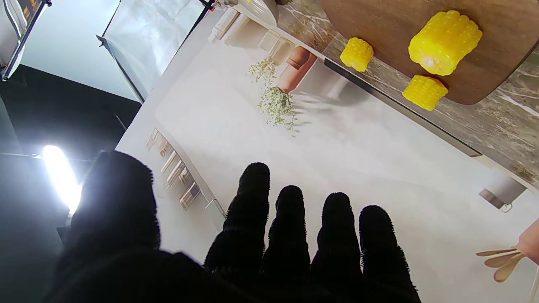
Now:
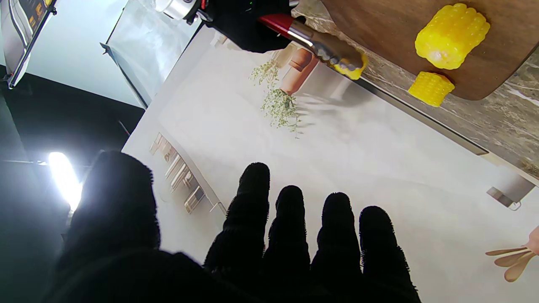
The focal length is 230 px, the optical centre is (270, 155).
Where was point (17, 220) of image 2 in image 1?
[12, 214]
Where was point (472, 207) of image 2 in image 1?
[464, 208]
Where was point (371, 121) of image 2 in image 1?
[367, 121]
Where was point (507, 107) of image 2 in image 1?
[499, 112]
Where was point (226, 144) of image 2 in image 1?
[222, 141]
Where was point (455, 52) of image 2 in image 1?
[447, 59]
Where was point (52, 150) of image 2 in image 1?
[48, 143]
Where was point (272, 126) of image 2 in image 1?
[268, 123]
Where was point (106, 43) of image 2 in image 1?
[102, 36]
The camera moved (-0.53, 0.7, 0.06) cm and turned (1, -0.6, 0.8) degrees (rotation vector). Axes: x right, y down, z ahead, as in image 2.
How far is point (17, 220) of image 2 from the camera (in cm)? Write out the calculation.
Same point in image 1: (12, 214)
Lens distortion: too large to triangulate
Depth ≈ 201.1 cm
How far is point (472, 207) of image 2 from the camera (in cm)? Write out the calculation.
Same point in image 1: (464, 208)
Lens distortion: small
Without the rotation = (464, 208) rotated by (-1, 0.6, -0.8) degrees = (470, 210)
Shift in y = 210 - 207 = 3 px, too small to triangulate
Depth ≈ 52.5 cm
